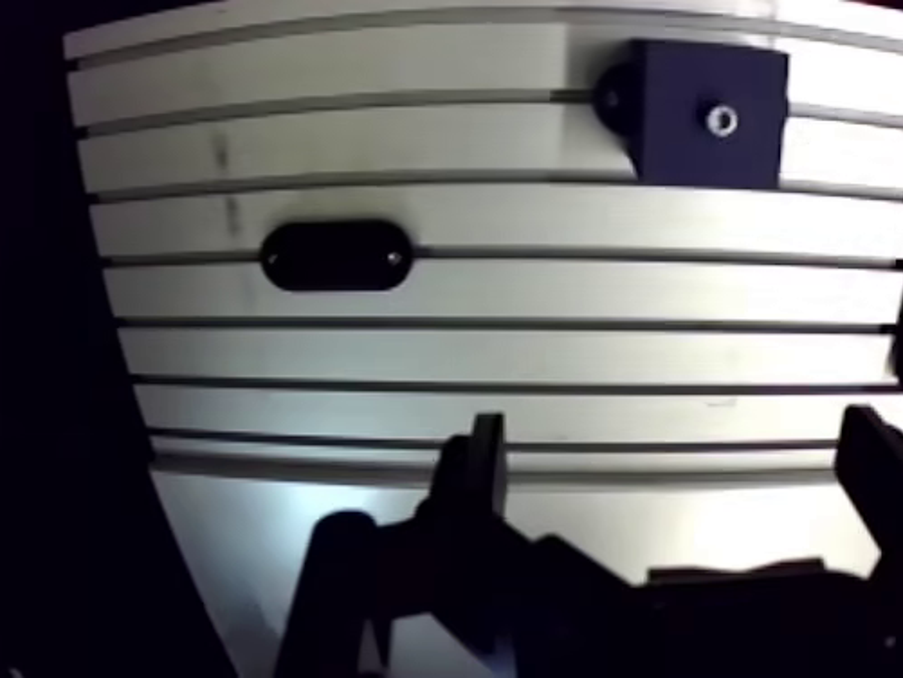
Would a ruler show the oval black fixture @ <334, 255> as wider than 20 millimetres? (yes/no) Yes
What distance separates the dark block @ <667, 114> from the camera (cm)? 32.8
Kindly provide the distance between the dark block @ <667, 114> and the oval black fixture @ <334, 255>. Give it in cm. 22.3
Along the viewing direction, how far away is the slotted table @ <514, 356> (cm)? 47.2
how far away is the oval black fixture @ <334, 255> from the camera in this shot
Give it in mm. 420
